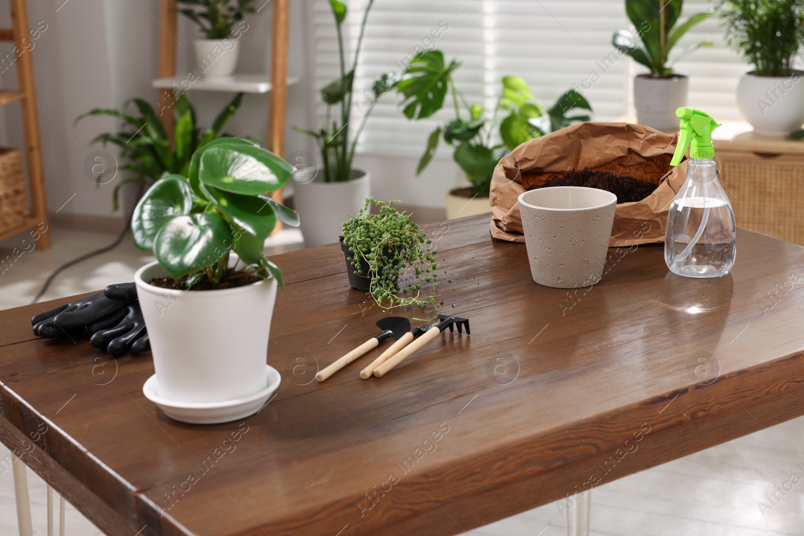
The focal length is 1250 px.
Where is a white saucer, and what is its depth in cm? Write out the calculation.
Pixel: (215, 407)
Edges: (145, 397), (276, 389)
Apparent span = √((276 − 145)² + (397 − 389)²) = 131 px
True span ≈ 14.3 cm
Depth = focal length × true span ÷ apparent span = 1250 × 14.3 ÷ 131 = 136.5 cm
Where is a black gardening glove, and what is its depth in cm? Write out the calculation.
Pixel: (100, 320)
Edges: (31, 319), (144, 321)
Apparent span = √((144 − 31)² + (321 − 319)²) = 113 px
True span ≈ 14.3 cm
Depth = focal length × true span ÷ apparent span = 1250 × 14.3 ÷ 113 = 158.2 cm
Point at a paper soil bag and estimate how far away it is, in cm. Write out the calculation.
Pixel: (593, 156)
Edges: (491, 182), (686, 172)
Apparent span = √((686 − 491)² + (182 − 172)²) = 195 px
True span ≈ 30.7 cm
Depth = focal length × true span ÷ apparent span = 1250 × 30.7 ÷ 195 = 196.8 cm
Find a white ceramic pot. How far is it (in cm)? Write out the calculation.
Pixel: (207, 337)
Edges: (137, 296), (266, 378)
Apparent span = √((266 − 137)² + (378 − 296)²) = 153 px
True span ≈ 16.5 cm
Depth = focal length × true span ÷ apparent span = 1250 × 16.5 ÷ 153 = 134.8 cm
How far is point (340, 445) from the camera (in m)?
1.335
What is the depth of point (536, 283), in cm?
175.4
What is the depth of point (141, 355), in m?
1.547
